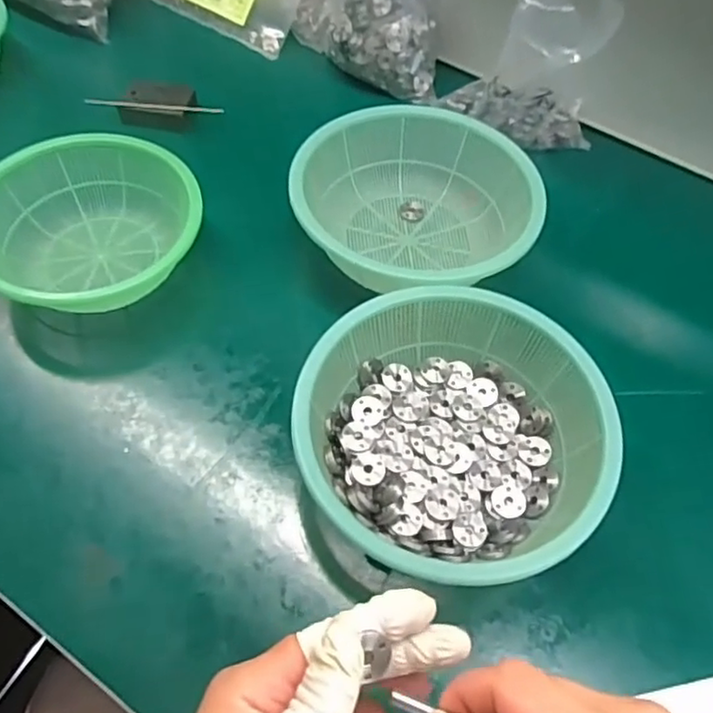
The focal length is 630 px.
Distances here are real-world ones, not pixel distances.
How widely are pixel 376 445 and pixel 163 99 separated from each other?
397 millimetres

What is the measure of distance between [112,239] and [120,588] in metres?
0.278

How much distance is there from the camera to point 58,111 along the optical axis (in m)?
0.644

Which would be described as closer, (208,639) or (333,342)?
(208,639)

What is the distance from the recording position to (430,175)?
1.806 feet

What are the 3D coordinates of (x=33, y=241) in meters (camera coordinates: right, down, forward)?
(-0.255, -0.091, 0.495)

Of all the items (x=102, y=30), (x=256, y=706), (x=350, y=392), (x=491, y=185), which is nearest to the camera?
(x=256, y=706)

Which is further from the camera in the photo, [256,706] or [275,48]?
[275,48]

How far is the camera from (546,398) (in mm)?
421

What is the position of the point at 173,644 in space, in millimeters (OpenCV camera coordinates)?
(-102, 160, 348)

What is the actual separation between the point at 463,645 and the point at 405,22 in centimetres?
54.0

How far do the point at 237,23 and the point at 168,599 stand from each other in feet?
1.894

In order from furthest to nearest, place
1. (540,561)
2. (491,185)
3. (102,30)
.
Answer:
1. (102,30)
2. (491,185)
3. (540,561)

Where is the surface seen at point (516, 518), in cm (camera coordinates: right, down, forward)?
(10.0, 10.1, 39.1)

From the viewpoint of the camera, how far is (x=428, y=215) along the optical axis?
539 mm

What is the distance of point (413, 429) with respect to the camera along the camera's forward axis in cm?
41.9

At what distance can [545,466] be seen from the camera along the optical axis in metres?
0.408

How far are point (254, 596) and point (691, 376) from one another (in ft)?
1.168

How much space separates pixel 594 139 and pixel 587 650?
1.519ft

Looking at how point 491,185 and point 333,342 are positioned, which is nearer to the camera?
point 333,342

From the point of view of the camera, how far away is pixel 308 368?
0.382m

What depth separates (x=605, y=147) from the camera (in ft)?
1.998

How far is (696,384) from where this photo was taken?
0.462 m
